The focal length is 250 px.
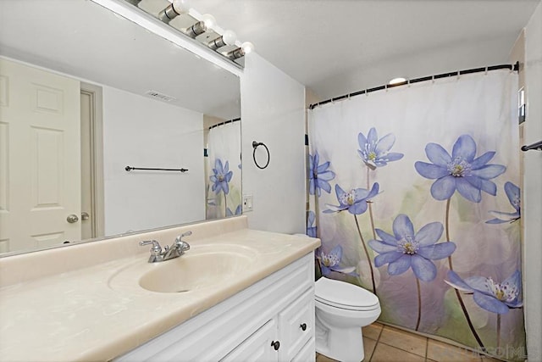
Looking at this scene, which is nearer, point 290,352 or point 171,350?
point 171,350

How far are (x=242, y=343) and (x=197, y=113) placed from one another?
1159 mm

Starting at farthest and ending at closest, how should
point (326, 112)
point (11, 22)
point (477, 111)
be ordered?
point (326, 112) → point (477, 111) → point (11, 22)

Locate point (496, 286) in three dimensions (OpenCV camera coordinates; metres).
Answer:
(1.43, 0.67, 1.55)

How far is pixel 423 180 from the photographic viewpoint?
174 cm

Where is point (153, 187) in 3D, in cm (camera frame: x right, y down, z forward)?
(-57, 3, 119)

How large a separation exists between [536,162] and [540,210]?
260 mm

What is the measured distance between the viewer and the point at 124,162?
1078 mm

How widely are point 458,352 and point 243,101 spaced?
223 centimetres

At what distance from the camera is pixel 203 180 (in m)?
1.45

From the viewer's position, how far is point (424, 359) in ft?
5.26

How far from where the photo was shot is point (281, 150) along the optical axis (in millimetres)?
2006

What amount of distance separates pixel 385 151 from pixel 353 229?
26.5 inches

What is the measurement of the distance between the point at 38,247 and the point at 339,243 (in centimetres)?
191

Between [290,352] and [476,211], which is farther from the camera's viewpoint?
[476,211]

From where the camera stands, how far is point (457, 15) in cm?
136

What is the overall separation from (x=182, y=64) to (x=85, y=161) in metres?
0.70

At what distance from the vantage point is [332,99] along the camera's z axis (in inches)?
83.7

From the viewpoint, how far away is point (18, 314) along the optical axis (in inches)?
22.9

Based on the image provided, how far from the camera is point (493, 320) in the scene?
1568mm

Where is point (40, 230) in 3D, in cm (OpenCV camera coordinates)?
(-79, 17, 85)

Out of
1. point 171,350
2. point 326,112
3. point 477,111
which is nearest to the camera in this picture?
point 171,350

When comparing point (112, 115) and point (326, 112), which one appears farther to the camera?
point (326, 112)
